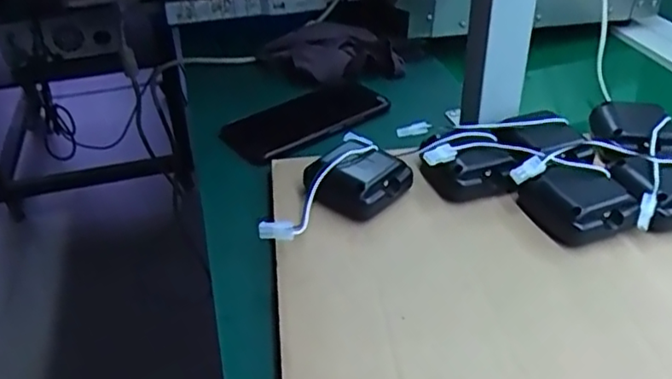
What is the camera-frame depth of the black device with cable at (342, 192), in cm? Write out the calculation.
Edges: (261, 239), (375, 144)
Physical size parallel to the image plane ~ 11.6 cm
Size in pixels = sqrt((375 - 261)**2 + (239 - 144)**2) = 148 px
Focal length ~ 610 px
Distance = focal length * physical size / size in pixels = 610 * 11.6 / 148 = 47.8 cm
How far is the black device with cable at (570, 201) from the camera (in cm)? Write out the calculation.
Edges: (517, 203), (638, 203)
Physical size parallel to the image plane ~ 9.1 cm
Size in pixels = 638 - 517 = 121 px
Distance = focal length * physical size / size in pixels = 610 * 9.1 / 121 = 45.9 cm
